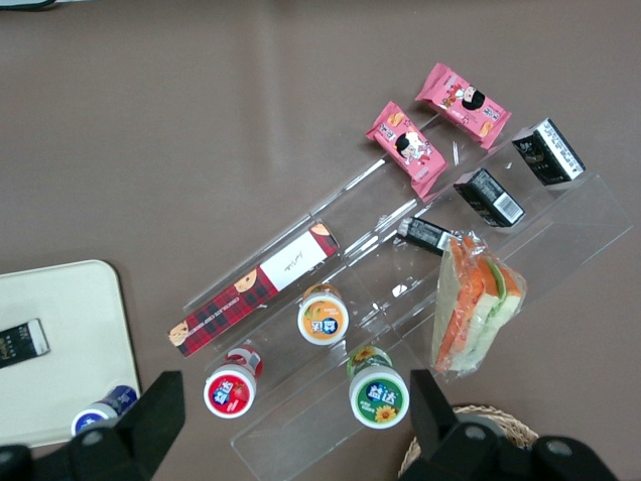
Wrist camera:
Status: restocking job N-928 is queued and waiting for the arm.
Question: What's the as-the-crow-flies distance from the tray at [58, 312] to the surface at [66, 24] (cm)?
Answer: About 42.7 centimeters

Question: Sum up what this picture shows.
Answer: It shows packaged snacks, a sandwich and small bottles arranged on a clear display rack, seen from above with a gripper in view.

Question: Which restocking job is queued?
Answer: Job N-928

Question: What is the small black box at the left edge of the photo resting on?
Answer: It is resting on a white tray.

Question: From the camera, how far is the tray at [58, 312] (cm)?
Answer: About 58.8 centimeters

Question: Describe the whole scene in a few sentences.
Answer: A clear plastic stepped rack sits on a brownish-grey surface, holding pink snack packets, small black boxes, a plaid cookie box, small round-lidded bottles and a wrapped sandwich. A white tray at the left holds another black box and a bottle with a blue label. Black gripper fingers reach in from the bottom, near the edge of a woven basket.

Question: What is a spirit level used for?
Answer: It is used to check whether a surface is perfectly horizontal or vertical.

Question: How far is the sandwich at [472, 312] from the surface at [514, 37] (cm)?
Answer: About 44.9 centimeters

